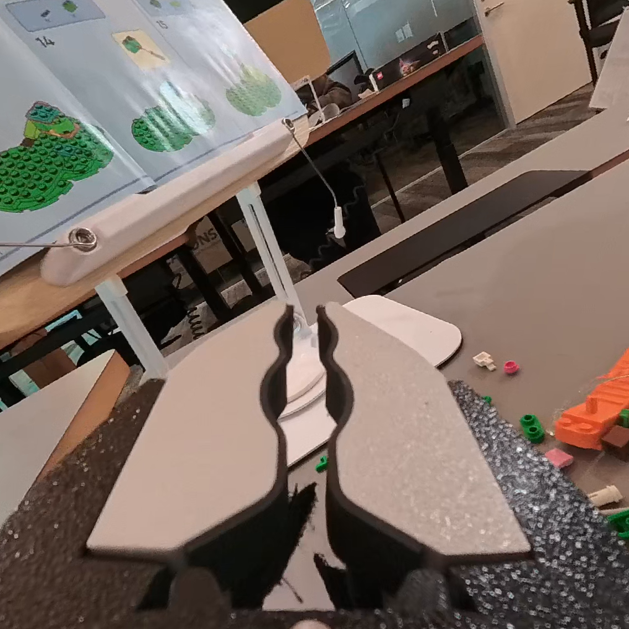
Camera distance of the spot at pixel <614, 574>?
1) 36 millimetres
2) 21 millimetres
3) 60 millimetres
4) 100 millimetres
3
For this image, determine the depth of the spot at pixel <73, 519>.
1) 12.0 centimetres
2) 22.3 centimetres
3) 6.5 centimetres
3
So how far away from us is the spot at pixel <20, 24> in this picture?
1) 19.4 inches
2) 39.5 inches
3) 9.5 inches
3
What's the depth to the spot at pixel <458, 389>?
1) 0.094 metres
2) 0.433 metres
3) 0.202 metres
1
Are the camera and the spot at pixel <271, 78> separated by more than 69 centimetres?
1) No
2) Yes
1
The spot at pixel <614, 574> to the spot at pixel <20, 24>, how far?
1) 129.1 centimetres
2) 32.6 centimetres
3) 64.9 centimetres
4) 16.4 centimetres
2
